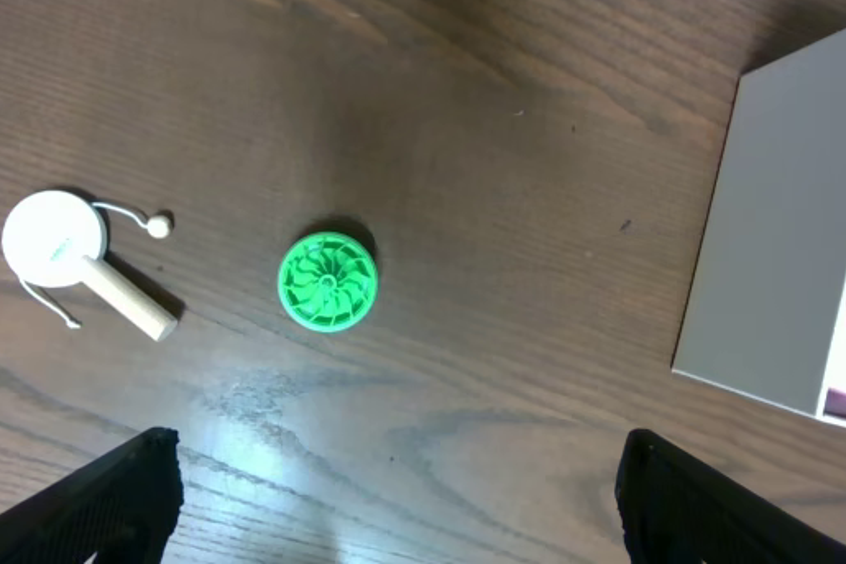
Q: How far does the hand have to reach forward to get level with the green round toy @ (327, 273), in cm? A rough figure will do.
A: 18 cm
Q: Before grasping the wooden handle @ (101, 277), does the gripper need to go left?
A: yes
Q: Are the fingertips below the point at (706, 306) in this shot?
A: yes
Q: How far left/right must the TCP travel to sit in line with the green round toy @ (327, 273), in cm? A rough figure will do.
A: left by 3 cm
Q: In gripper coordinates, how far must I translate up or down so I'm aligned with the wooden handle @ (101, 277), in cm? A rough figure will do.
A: down by 5 cm
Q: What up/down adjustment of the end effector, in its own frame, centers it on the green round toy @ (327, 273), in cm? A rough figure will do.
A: down by 5 cm
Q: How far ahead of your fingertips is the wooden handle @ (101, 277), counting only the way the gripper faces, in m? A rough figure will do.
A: 0.17 m
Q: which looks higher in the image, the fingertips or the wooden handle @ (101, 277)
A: the wooden handle @ (101, 277)
